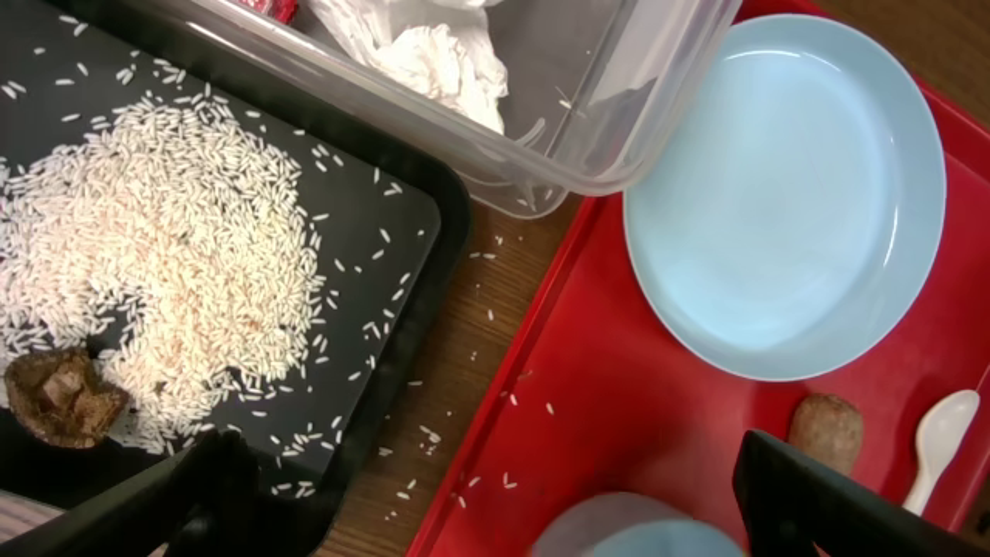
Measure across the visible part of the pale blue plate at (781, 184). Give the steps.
True span ≈ 18.2 cm
Edge pixels: (699, 355), (891, 57)
Apparent span = √((891 − 699)² + (355 − 57)²) = 354 px
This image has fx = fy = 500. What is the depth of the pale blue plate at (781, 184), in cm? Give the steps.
Distance = focal length × true span / apparent span = 500 × 18.2 / 354 = 25.7 cm
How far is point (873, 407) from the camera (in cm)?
29.7
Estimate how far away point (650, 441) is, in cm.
27.4
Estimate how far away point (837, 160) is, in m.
0.28
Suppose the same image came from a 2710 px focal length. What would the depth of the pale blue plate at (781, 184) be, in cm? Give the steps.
Distance = focal length × true span / apparent span = 2710 × 18.2 / 354 = 139.3 cm
